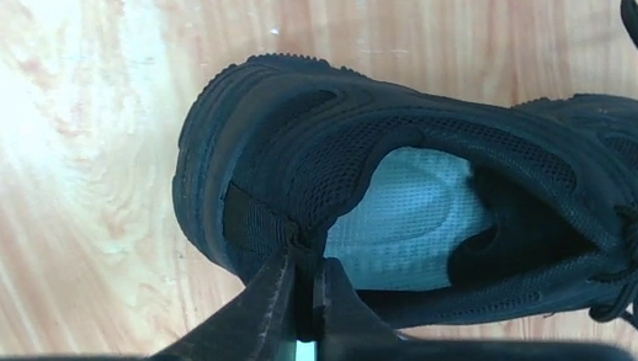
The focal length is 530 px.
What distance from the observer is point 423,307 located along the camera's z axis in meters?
0.178

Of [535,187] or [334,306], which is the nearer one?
[334,306]

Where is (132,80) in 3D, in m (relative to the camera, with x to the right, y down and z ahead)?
(-0.077, -0.041, 0.220)

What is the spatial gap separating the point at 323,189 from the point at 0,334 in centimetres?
19.8

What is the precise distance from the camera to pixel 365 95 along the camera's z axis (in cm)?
17.5

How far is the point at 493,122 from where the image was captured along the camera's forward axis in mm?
169

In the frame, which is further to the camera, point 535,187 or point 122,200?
point 122,200

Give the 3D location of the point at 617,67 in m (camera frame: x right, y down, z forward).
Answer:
(0.147, -0.056, 0.258)

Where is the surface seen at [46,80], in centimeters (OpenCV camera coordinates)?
(-10.9, -4.0, 21.4)

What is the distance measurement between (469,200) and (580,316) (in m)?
0.157

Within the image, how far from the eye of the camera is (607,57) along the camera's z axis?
0.255 meters

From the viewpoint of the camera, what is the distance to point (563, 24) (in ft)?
0.803

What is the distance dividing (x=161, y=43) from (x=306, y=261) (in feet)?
0.420

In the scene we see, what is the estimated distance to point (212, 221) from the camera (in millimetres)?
186

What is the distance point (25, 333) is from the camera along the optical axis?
0.822 ft

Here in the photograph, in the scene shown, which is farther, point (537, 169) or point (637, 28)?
point (637, 28)

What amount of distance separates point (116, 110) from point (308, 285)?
0.134 m

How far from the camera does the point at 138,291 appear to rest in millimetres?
254

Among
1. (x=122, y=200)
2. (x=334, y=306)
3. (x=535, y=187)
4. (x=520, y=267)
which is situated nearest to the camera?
(x=334, y=306)

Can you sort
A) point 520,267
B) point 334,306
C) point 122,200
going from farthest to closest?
1. point 122,200
2. point 520,267
3. point 334,306

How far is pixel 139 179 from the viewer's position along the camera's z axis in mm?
235

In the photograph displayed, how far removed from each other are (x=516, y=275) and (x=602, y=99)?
117 mm

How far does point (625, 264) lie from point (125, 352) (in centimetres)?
22.7
